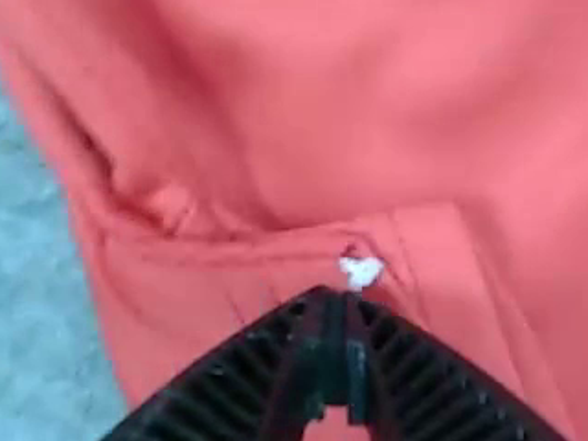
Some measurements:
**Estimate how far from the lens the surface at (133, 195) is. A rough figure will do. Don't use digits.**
Six inches.

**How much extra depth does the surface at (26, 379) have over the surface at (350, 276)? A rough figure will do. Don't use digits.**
One inch.

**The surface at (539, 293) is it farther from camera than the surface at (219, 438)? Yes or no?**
Yes.

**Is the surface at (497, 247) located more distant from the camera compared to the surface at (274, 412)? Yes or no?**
Yes.

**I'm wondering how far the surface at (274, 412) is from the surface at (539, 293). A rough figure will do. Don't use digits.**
Two inches.

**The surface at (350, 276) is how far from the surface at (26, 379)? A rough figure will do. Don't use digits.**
Three inches.

